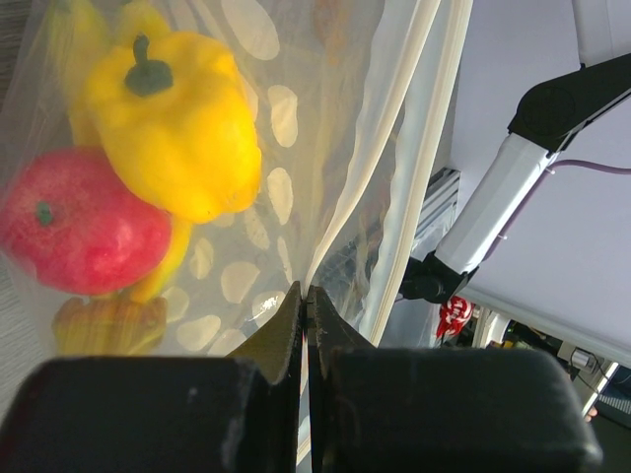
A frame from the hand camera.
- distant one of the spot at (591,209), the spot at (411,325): The spot at (411,325)
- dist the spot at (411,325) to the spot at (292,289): 32 inches
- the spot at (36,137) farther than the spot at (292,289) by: 3 inches
